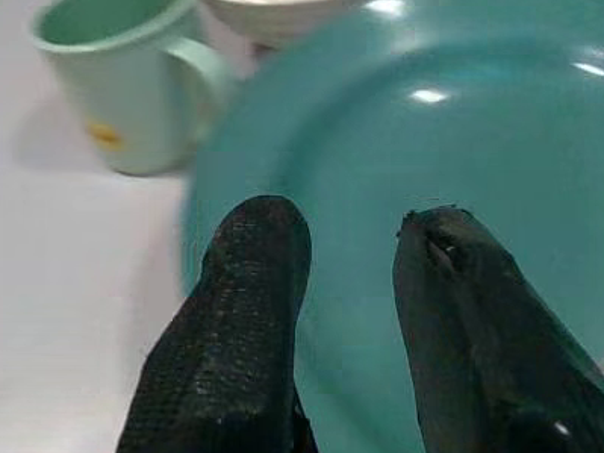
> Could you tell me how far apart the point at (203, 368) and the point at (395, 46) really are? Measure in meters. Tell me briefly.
The 3D distance between the point at (203, 368) and the point at (395, 46) comes to 0.253 meters.
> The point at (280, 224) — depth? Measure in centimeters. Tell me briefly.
The camera is separated from the point at (280, 224) by 8.6 centimeters.
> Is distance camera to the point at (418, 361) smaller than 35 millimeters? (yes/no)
No
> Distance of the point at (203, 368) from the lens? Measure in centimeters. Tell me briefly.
Looking through the camera, the point at (203, 368) is about 6.1 centimeters away.
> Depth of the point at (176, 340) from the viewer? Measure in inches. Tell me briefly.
Relative to the camera, the point at (176, 340) sits at a depth of 2.6 inches.
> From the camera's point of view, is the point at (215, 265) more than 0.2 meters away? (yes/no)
No
